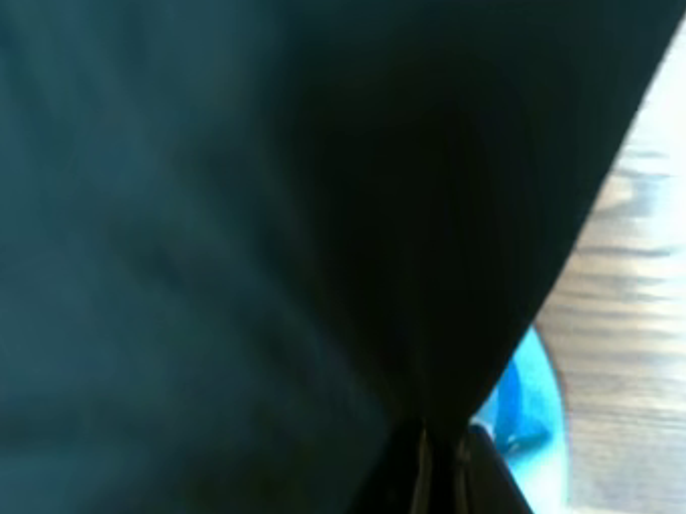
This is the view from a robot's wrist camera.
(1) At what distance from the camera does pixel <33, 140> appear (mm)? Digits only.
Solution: 290
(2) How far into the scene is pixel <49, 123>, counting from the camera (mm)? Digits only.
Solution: 286
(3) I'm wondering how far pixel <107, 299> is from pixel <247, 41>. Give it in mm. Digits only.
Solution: 124
